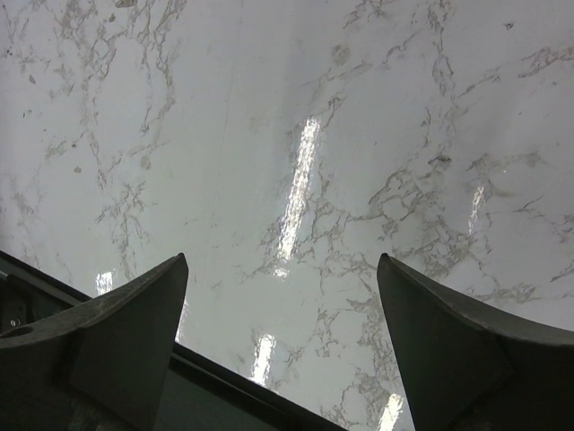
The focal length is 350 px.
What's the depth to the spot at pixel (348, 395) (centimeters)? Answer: 28.1 centimeters.
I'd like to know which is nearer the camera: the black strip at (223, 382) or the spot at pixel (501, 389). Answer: The spot at pixel (501, 389).
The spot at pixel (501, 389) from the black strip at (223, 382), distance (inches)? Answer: 12.4 inches.
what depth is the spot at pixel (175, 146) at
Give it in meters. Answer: 0.302 meters.
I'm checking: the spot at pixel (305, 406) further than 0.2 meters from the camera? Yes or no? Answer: Yes.
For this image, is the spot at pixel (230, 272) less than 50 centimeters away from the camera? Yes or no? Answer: Yes.
